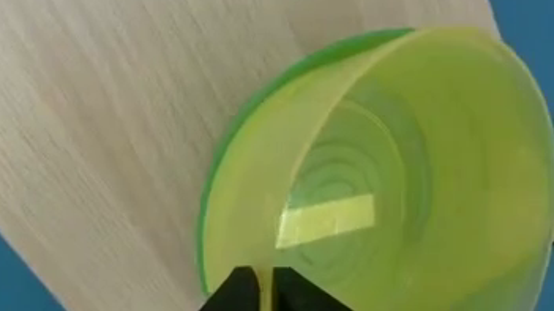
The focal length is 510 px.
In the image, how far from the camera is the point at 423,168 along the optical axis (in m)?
0.153

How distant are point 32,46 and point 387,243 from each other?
0.116 meters

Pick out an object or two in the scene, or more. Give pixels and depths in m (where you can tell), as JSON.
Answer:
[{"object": "lime green bowl", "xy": [212, 213]}, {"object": "yellow bowl", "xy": [401, 213], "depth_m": 0.156}]

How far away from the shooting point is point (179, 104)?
151mm

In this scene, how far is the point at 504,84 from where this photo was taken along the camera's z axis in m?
0.136

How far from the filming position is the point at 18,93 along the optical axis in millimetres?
136

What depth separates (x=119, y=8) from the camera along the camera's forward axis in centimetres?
14.1

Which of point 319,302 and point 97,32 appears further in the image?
point 97,32

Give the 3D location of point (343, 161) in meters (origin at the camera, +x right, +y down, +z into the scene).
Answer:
(0.018, 0.002, 0.148)

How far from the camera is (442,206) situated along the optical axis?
15.5 centimetres

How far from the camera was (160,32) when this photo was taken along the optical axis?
146 mm

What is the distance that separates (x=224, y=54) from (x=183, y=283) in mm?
74

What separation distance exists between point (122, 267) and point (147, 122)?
0.154 ft

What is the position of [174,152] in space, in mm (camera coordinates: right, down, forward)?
(-32, -1, 154)

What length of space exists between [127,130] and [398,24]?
9.0 centimetres

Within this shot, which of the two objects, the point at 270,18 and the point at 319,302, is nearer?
the point at 319,302

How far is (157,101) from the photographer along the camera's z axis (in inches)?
5.86
